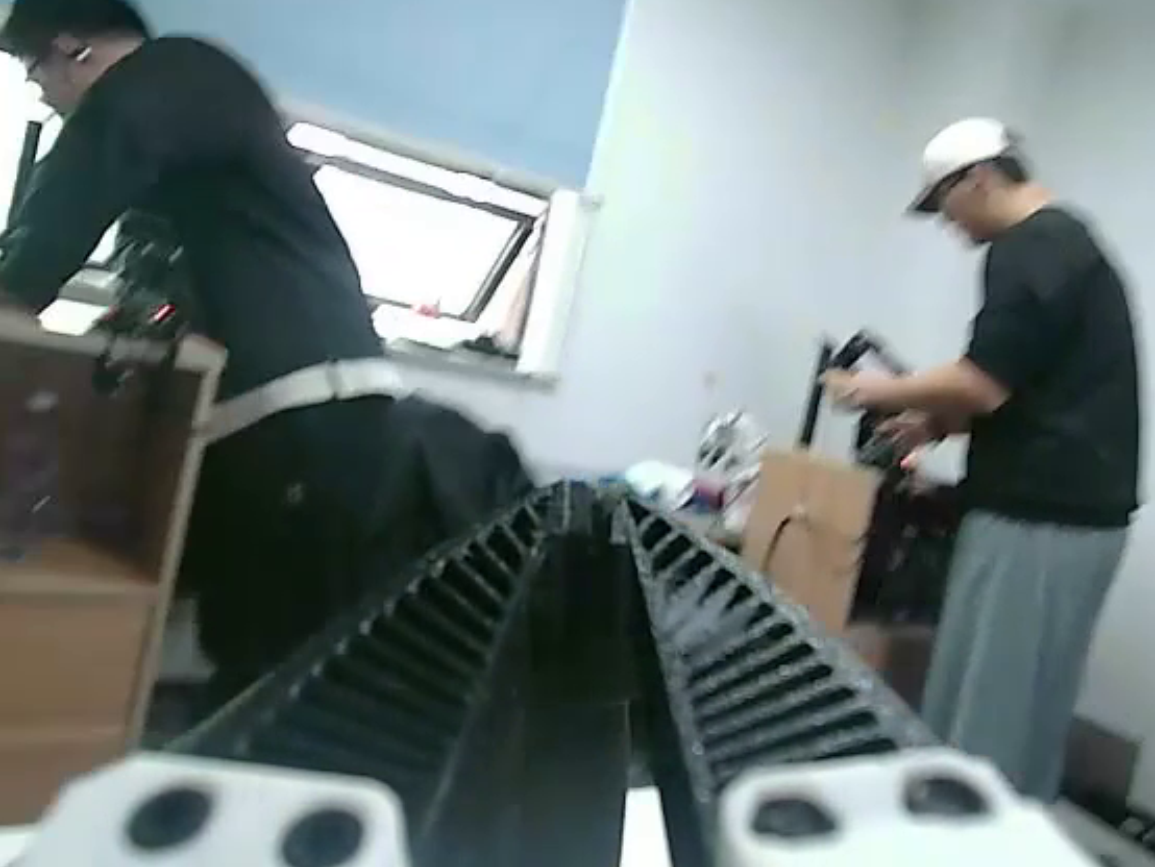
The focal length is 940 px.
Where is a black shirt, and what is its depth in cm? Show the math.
Location: (1053, 459)
Edge pixels: (1050, 522), (1059, 210)
Size in pixels = sqrt((1059 - 1050)^2 + (522 - 210)^2) = 312 px
Physical size ≈ 62.6 cm
Depth = focal length * physical size / size in pixels = 940 * 62.6 / 312 = 188.6 cm
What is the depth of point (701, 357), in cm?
310.3
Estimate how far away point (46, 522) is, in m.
1.402
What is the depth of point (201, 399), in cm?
134.6
